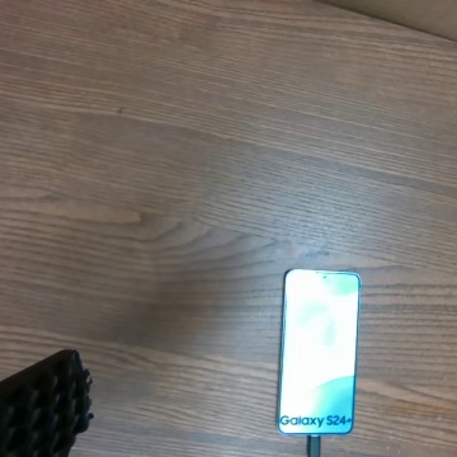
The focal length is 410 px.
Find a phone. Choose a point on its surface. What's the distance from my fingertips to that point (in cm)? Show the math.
Where the fingertips would meet: pixel (281, 375), depth ≈ 9.5 cm
Phone: pixel (323, 292), depth ≈ 40.4 cm
Ahead = object depth - fingertip depth = 40.4 - 9.5 = 30.9 cm
Right of the fingertips ≈ 3.7 cm
Down from the fingertips ≈ 2.8 cm
Total distance = sqrt(ahead^2 + right^2 + down^2) = sqrt(30.9^2 + 3.7^2 + 2.8^2) = 31.2 cm
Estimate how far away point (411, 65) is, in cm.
44.2
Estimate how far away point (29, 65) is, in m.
0.380
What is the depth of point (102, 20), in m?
0.392
